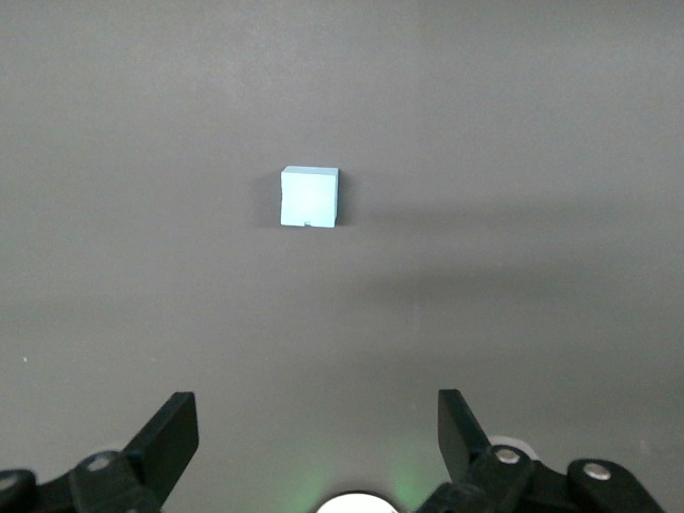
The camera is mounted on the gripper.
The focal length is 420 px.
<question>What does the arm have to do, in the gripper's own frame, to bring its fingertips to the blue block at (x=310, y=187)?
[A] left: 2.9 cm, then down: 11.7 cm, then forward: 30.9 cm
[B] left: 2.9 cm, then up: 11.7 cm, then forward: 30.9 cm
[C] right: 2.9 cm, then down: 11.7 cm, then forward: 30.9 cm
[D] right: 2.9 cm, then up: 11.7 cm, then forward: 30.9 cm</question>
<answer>B</answer>
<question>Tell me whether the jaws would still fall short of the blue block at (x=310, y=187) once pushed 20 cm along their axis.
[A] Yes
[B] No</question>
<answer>A</answer>
